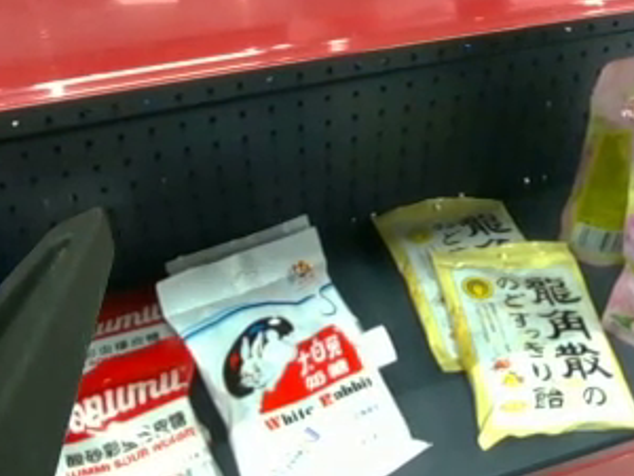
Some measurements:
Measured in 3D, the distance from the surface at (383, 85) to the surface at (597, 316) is 27.0 cm.
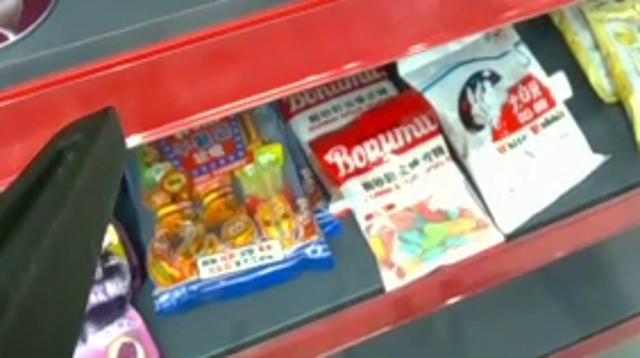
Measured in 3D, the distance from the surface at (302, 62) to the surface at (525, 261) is 48.5 cm.
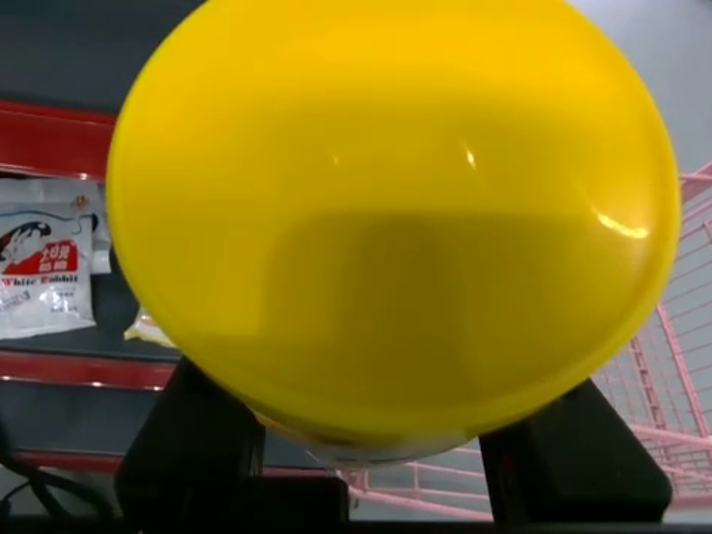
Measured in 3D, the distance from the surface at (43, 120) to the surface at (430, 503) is 100.3 cm.
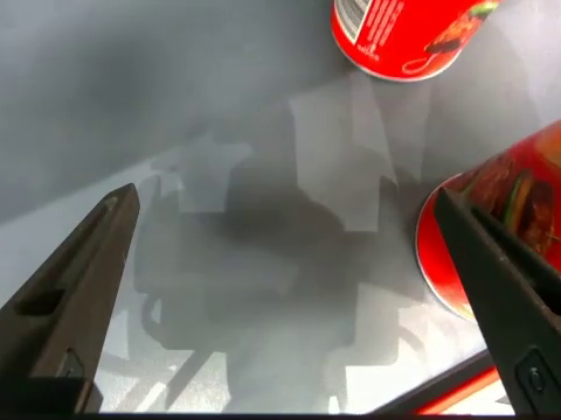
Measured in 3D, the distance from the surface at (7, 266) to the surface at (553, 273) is 19.8 cm.
